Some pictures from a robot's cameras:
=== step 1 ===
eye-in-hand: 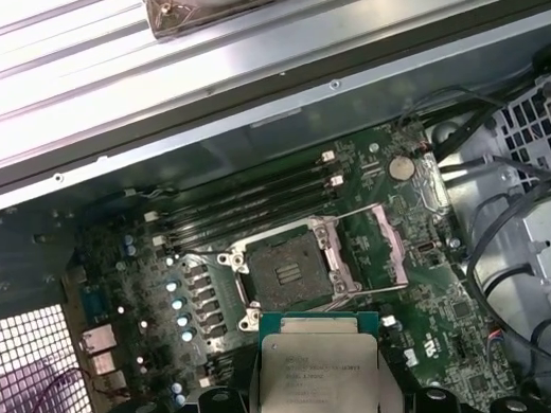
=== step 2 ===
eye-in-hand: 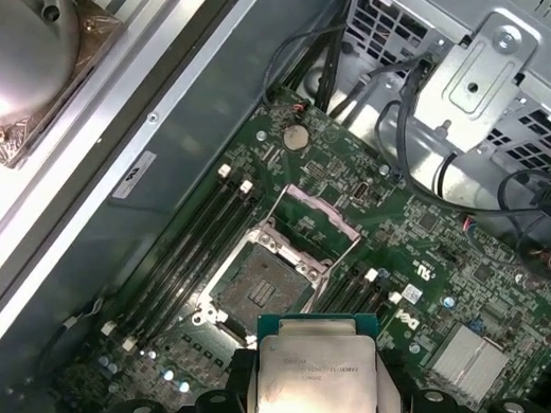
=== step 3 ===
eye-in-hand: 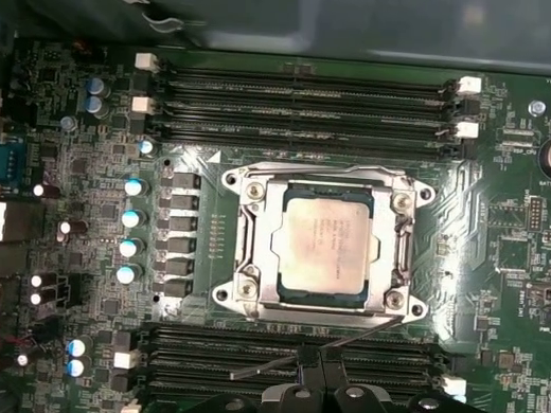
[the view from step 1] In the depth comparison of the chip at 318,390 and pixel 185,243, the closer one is the chip at 318,390.
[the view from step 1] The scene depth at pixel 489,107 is 0.34 meters.
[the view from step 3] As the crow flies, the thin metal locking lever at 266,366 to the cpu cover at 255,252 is 0.05 meters.
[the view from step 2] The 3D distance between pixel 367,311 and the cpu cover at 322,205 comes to 0.09 meters.
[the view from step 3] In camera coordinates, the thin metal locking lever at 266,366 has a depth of 0.20 meters.
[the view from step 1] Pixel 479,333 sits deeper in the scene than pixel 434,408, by 0.22 meters.
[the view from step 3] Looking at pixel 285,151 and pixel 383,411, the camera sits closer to pixel 383,411.
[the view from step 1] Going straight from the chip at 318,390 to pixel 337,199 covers 0.20 meters.
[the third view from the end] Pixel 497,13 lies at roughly 0.19 meters from the camera.
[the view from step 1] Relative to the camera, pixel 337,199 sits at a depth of 0.34 meters.
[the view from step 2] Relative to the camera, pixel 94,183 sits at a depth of 0.19 meters.
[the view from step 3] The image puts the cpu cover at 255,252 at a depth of 0.20 meters.
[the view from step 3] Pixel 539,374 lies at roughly 0.20 meters from the camera.
